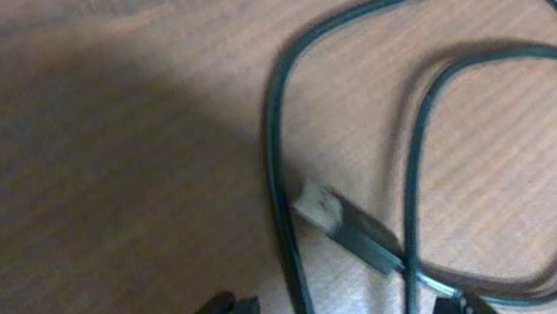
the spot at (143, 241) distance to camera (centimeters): 12.1
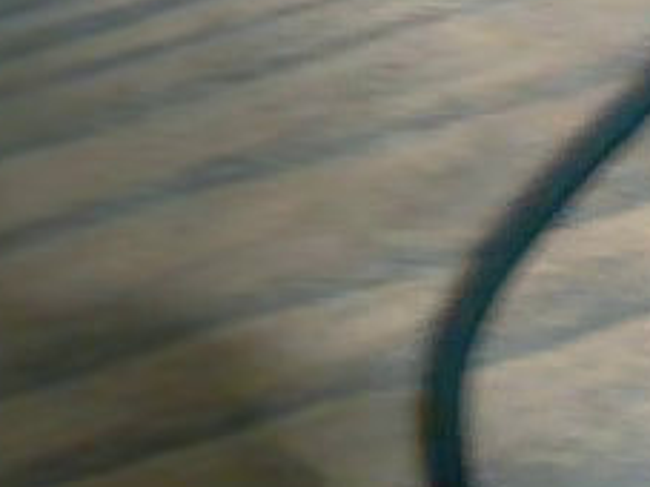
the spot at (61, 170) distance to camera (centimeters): 11.4
